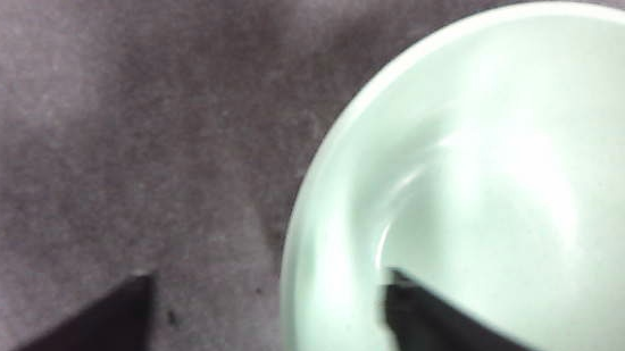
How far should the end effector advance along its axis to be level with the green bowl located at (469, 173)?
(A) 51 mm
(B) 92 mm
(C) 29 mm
(A) 51 mm
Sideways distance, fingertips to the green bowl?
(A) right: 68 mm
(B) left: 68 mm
(A) right: 68 mm
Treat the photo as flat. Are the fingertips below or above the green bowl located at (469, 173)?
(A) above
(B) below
(B) below
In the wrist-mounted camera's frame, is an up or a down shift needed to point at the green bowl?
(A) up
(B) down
(A) up
